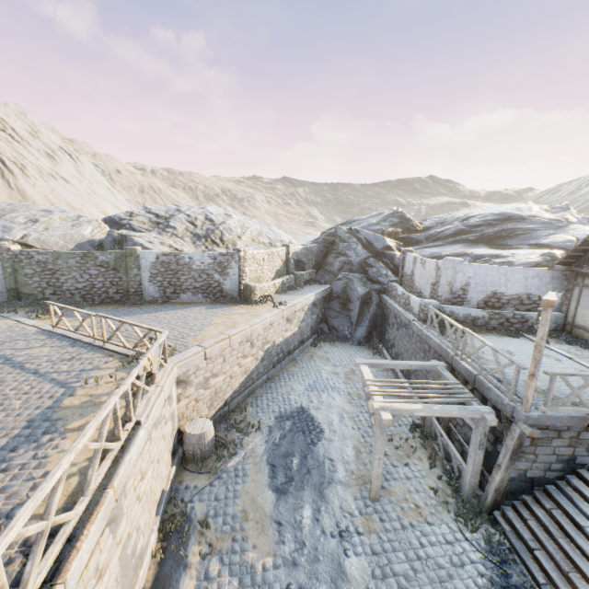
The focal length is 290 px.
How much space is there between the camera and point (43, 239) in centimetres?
1784

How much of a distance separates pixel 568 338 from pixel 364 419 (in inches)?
369

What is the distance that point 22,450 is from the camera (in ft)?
19.5

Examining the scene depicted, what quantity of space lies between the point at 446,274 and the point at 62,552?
1538 cm

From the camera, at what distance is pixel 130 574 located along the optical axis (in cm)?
608

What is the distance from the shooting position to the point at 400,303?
17.8 metres

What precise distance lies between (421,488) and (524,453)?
3.11 metres

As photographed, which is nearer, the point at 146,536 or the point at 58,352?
the point at 146,536

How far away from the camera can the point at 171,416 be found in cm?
938

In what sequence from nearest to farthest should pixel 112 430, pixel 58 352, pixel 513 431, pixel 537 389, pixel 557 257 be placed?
pixel 112 430
pixel 513 431
pixel 537 389
pixel 58 352
pixel 557 257

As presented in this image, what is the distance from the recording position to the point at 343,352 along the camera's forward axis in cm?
1912

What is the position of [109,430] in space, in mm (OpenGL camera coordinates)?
(-4129, -3038, -6590)

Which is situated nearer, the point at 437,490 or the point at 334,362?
the point at 437,490

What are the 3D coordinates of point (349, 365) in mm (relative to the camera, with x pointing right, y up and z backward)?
(3202, -4170, -17219)

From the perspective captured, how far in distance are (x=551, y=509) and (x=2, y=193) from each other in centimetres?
5277

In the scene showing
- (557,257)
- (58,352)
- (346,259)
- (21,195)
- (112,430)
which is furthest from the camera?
(21,195)

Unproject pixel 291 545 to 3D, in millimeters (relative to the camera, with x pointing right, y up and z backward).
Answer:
(-81, -6314, -7414)

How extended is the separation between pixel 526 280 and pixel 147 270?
64.0ft

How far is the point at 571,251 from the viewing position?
39.3 ft

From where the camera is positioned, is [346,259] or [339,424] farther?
[346,259]

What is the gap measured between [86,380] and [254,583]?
21.9 ft

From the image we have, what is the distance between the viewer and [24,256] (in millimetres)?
15898

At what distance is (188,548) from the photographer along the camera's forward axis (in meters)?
7.28
